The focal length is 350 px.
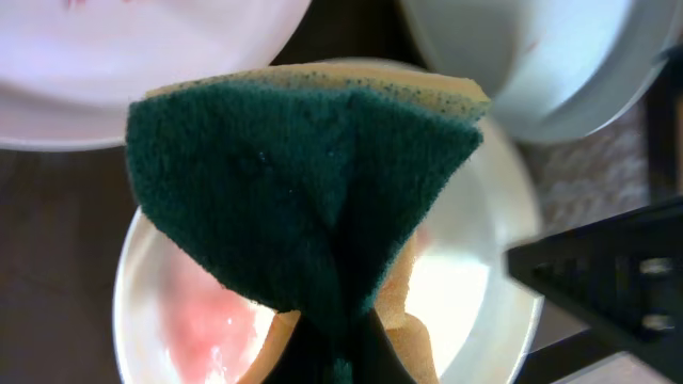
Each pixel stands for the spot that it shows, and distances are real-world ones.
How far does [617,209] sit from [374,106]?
0.235 meters

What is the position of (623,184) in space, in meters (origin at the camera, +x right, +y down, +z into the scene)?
(0.186, -0.006, 0.228)

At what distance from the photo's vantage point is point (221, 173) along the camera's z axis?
0.251ft

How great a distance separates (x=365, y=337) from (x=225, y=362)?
0.341 feet

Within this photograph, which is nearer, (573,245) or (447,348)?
(573,245)

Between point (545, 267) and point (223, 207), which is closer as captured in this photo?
point (223, 207)

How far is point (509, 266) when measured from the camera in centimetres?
17.8

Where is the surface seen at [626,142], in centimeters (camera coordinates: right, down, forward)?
(18.8, -3.3, 22.7)

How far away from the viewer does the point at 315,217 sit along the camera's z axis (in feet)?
0.261

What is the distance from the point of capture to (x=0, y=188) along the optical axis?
124 millimetres

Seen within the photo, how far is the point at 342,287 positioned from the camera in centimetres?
8.1

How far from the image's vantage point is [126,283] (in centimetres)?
13.2

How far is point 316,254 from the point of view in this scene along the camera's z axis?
0.079 metres

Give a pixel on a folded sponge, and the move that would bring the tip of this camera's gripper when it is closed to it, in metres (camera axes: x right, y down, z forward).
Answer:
(299, 171), offset (-0.009, -0.038, -0.019)

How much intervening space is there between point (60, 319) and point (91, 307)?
1.1 centimetres

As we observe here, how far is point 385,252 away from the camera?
3.12 inches

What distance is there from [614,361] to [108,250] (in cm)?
29.8

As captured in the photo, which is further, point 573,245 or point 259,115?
point 573,245
